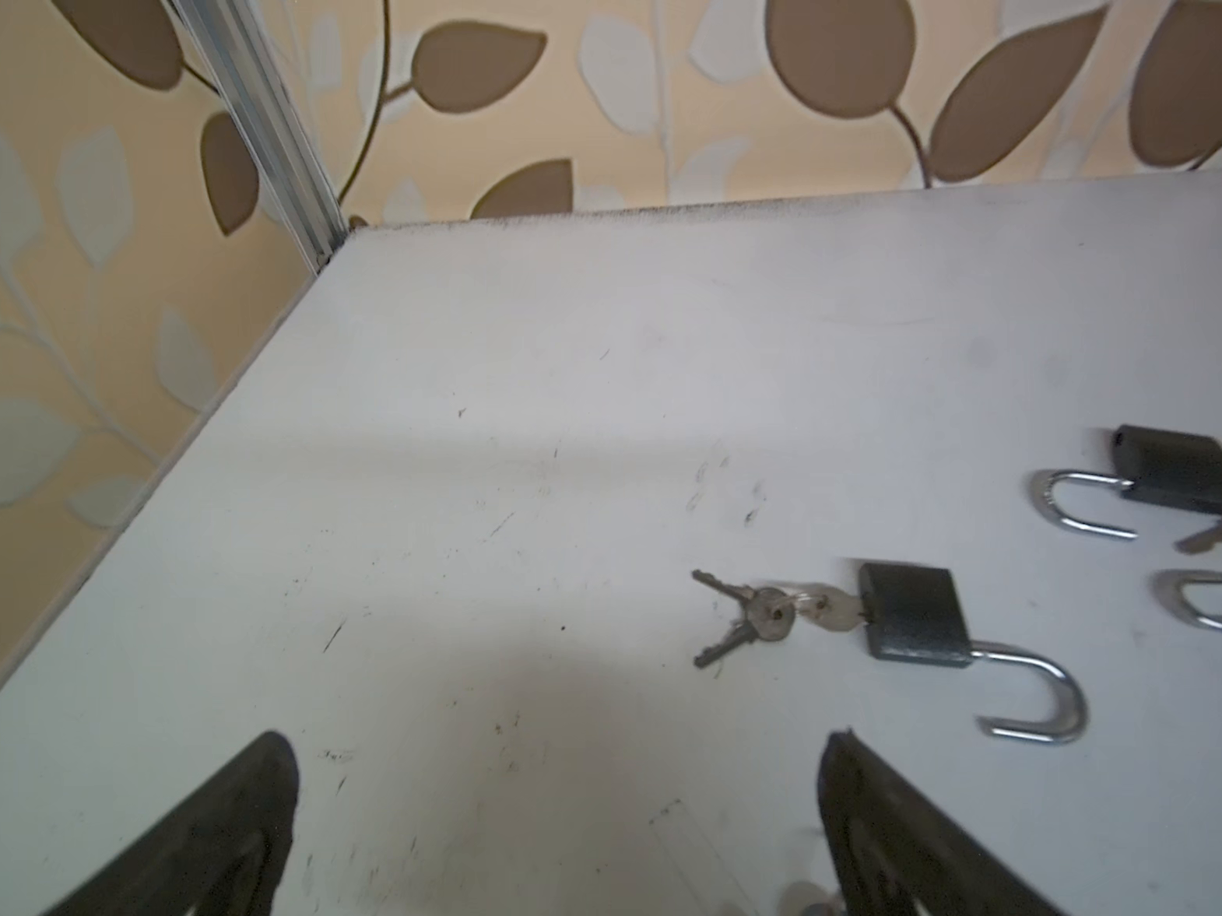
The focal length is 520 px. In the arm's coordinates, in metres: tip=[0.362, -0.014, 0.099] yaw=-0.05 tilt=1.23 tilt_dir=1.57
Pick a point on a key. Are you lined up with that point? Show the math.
Key: pixel (835, 608)
Going straight down, the gripper lands at: (590, 859)
Gap right in the image ~ 0.095 m
Gap up in the image ~ 0.068 m
Image right, in the arm's axes = (cos(yaw), sin(yaw)) = (cos(-0.05), sin(-0.05)) = (0.999, -0.050)
Image up, in the arm's axes = (-sin(yaw), cos(yaw)) = (0.050, 0.999)
Move = gap right * image right + gap up * image up = 0.095 * (0.999, -0.050) + 0.068 * (0.050, 0.999) = (0.098, 0.063) m
Target = tip + move = (0.362, -0.014) + (0.098, 0.063) = (0.460, 0.049) m
Length of the move = sqrt(0.098**2 + 0.063**2) = 0.117 m
Lined up (within 0.02 m)? 0.117 >= 0.02, so no
